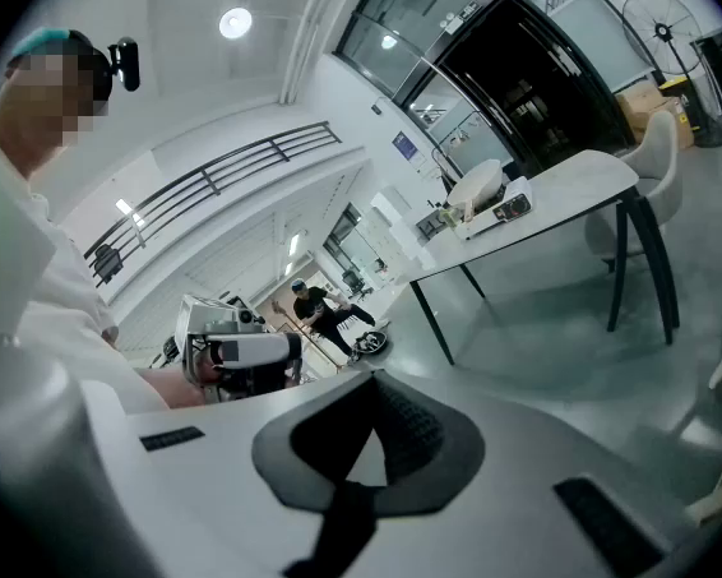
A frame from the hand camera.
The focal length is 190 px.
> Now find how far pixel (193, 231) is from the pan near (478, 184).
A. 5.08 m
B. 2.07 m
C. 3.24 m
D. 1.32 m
C.
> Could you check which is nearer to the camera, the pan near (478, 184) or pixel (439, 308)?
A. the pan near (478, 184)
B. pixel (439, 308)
A.
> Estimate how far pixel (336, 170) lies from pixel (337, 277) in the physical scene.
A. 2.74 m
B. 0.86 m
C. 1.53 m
A.
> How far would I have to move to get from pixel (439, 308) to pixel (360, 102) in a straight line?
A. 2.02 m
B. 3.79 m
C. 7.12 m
B.
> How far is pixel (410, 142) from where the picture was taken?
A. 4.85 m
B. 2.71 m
B.
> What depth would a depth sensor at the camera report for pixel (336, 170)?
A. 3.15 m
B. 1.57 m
A.
